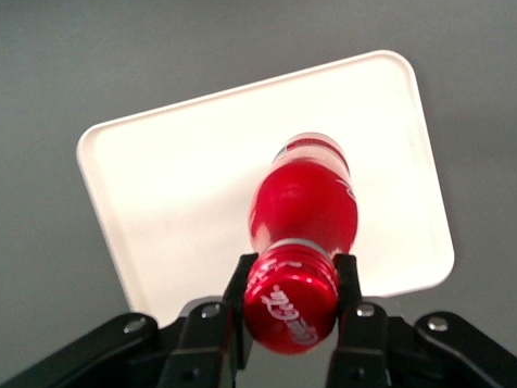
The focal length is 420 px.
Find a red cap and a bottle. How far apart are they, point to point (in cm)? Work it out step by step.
Red cap: pixel (290, 297), depth ≈ 11.3 cm
Bottle: pixel (303, 215), depth ≈ 15.5 cm
Difference across the image ≈ 1.4 cm
Depth difference = 15.5 - 11.3 = 4.2 cm
Distance = √(difference across the image² + depth difference²) = √(1.4² + 4.2²) = 4.4 cm
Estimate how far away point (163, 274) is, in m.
0.493
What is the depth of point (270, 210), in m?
0.163
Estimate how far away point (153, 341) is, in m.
0.104
